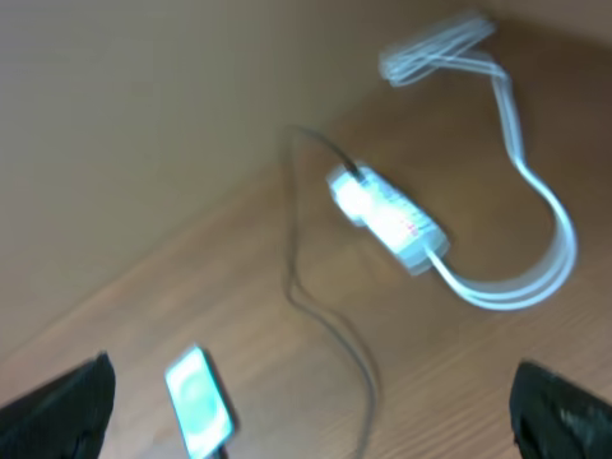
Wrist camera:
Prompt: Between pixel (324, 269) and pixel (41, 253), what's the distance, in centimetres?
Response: 53.3 cm

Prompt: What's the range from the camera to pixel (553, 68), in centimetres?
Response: 61.8 cm

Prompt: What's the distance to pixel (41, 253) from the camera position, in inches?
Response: 29.7 in

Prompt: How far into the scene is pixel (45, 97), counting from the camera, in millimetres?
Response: 615 mm

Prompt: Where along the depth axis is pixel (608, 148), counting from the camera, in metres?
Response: 0.496 m

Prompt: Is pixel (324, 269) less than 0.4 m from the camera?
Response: No

